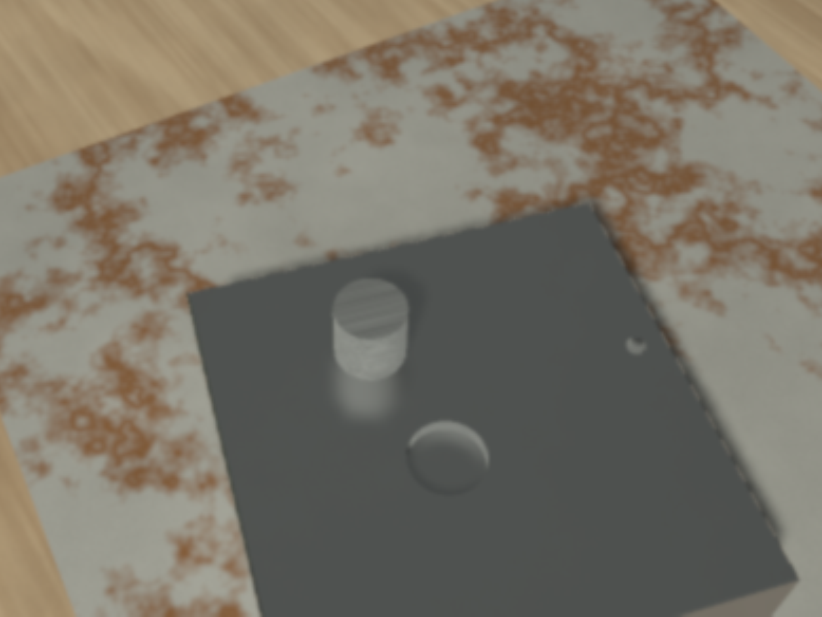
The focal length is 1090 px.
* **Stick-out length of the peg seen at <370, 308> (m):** 0.018
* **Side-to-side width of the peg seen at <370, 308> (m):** 0.019
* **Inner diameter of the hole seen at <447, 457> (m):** 0.020
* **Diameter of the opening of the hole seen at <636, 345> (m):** 0.005
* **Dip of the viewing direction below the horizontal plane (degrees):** 54
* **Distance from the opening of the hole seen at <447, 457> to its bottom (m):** 0.004
